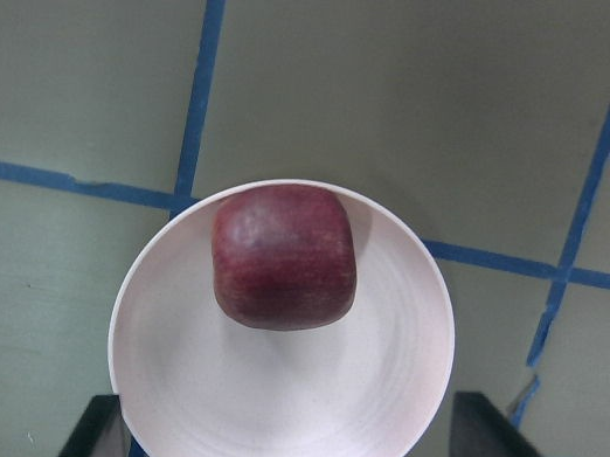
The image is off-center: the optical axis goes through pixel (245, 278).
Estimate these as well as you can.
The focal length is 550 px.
Tell me the x, y and z of the apple as seen from the camera, in centimetres, with x right, y up, z backward. (1.6, 1.7, -25.2)
